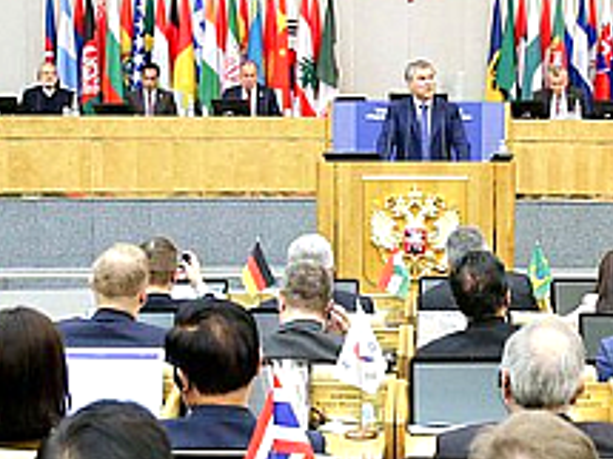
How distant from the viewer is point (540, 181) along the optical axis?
1155cm

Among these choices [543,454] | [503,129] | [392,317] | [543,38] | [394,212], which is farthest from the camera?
[543,38]

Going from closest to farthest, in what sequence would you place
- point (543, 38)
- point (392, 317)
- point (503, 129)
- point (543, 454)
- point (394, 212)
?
point (543, 454), point (392, 317), point (394, 212), point (503, 129), point (543, 38)

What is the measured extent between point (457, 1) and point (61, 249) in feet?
17.7

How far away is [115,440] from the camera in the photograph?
2.29 meters

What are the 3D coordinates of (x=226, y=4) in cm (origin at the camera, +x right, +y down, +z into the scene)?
(-81, -233, 1470)

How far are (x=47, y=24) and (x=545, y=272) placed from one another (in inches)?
331

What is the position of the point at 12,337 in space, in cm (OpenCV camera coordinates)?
(-84, 31, 413)

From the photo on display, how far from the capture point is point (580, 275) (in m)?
11.4

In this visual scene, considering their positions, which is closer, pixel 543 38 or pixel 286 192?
pixel 286 192

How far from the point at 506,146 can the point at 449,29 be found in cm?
416

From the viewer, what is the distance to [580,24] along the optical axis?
14.3 m

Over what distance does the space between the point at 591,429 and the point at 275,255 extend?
26.0ft

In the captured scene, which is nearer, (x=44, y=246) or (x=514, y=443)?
(x=514, y=443)

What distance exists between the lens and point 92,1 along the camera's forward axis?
14841 millimetres

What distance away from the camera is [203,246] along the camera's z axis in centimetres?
1181

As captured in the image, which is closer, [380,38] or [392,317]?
[392,317]

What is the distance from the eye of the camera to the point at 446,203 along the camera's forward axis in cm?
904

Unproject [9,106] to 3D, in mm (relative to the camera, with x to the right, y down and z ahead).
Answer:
(-2476, -1027, 12074)

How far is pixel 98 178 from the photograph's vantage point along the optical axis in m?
11.9

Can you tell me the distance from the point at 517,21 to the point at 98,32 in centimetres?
432

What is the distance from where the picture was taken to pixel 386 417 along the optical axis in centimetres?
493

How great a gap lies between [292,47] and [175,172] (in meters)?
3.31
